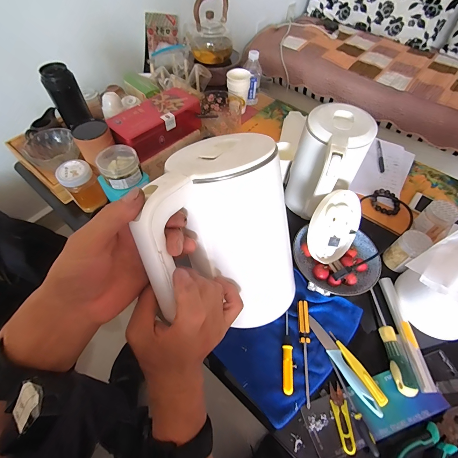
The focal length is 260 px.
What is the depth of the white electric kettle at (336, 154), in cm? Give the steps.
Edges: (354, 105), (295, 214)
True size parallel to the image plane ≈ 27.1 cm
Size in the image = sqrt((354 - 295)^2 + (214 - 105)^2) = 124 px
Distance = focal length * true size / size in the image = 260 * 27.1 / 124 = 56.8 cm
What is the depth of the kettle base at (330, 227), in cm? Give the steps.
Edges: (351, 191), (317, 261)
True size parallel to the image plane ≈ 15.7 cm
Size in the image = sqrt((351 - 317)^2 + (261 - 191)^2) = 78 px
Distance = focal length * true size / size in the image = 260 * 15.7 / 78 = 52.3 cm
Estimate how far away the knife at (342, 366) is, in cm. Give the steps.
Edges: (309, 317), (380, 418)
True size parallel to the image plane ≈ 22.2 cm
Size in the image = sqrt((380 - 309)^2 + (418 - 317)^2) = 123 px
Distance = focal length * true size / size in the image = 260 * 22.2 / 123 = 46.9 cm
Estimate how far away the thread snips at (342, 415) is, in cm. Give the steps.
Edges: (332, 385), (351, 456)
True size parallel to the image plane ≈ 12.1 cm
Size in the image = sqrt((351 - 332)^2 + (456 - 385)^2) = 73 px
Distance = focal length * true size / size in the image = 260 * 12.1 / 73 = 43.1 cm
